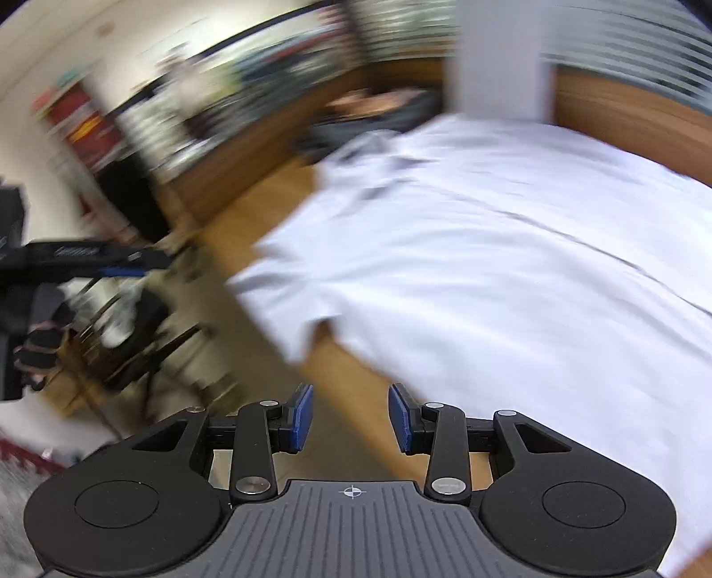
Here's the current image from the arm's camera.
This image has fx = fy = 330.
1. From where this photo was taken, how far away is the point at [296, 126]?
A. 0.707 metres
B. 1.389 metres
A.
2. What's the camera's distance to the point at [512, 257]?
A. 0.726 metres
B. 1.549 metres
C. 0.340 metres
C.
3. For this image, determine the depth of the point at [329, 128].
A. 0.302 metres
B. 0.139 metres
C. 0.654 metres
C.
4. In this image, which is closer: the point at [387, 377] or the point at [506, 216]?
A. the point at [387, 377]
B. the point at [506, 216]
A.
5. If I drew a straight line from the point at [411, 139] to the point at [329, 128], how long would it be?
A. 0.193 metres
B. 0.105 metres
C. 0.354 metres
A.
6. How much distance separates the camera from the point at [348, 376]?
A. 0.115 metres
B. 0.340 metres
C. 0.067 metres
D. 0.198 metres
B.
7. In this image, is the point at [411, 139] over 0.44 metres away from the camera?
A. Yes
B. No
A.
8. Could you work out the distance between the point at [387, 377] and the point at [512, 257]?
A. 0.118 metres
B. 0.195 metres
C. 0.071 metres
B.
